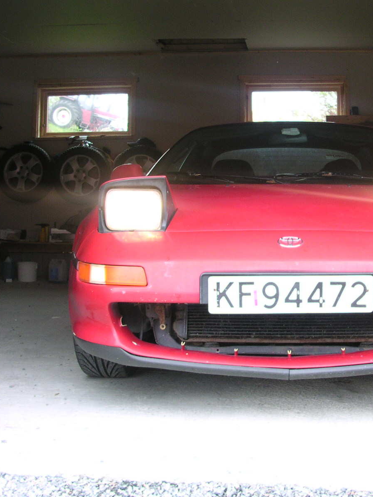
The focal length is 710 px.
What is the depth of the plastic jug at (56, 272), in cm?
810.0
